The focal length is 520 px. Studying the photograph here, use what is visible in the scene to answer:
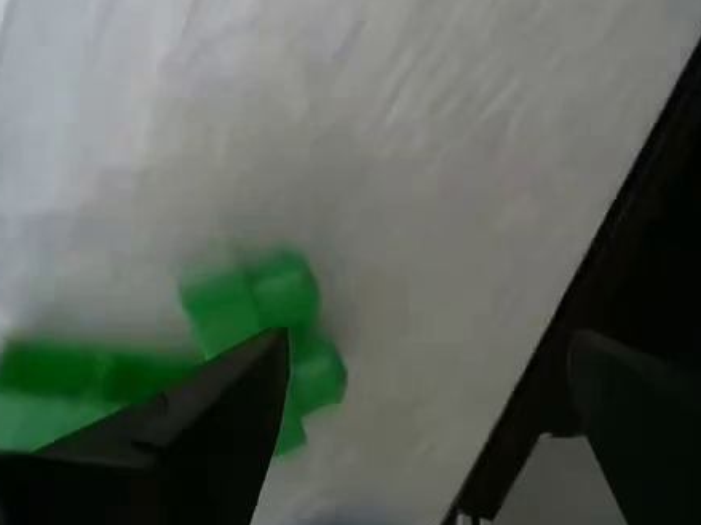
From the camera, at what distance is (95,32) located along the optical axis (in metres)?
0.153

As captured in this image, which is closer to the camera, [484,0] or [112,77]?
[112,77]

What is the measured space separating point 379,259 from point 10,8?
13.6cm

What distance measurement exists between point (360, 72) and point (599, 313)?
0.482ft

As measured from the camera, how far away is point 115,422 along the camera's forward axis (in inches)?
2.66

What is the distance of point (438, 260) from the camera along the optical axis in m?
0.201

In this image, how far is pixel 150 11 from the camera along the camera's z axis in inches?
6.10

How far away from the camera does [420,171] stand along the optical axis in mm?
190

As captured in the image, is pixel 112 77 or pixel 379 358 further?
pixel 379 358

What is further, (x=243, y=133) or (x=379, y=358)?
(x=379, y=358)

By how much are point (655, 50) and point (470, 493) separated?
8.05 inches

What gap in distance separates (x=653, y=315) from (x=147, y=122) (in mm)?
225

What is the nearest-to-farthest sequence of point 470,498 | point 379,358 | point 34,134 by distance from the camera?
point 34,134, point 379,358, point 470,498

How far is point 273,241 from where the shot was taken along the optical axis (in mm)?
182

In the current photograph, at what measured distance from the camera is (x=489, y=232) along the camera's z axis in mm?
204

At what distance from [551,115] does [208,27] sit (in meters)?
0.128

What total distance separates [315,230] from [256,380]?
4.05 inches

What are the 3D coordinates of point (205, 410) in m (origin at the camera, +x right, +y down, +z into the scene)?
(-0.019, 0.020, 0.070)

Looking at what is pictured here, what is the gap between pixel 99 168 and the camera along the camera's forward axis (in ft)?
0.533

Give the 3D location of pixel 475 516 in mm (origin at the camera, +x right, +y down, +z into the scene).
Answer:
(58, 118, 238)

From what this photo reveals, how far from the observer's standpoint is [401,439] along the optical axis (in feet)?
0.719

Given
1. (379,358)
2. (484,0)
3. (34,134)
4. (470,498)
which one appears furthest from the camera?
(470,498)

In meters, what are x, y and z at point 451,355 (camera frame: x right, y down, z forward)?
(0.042, 0.039, 0.214)
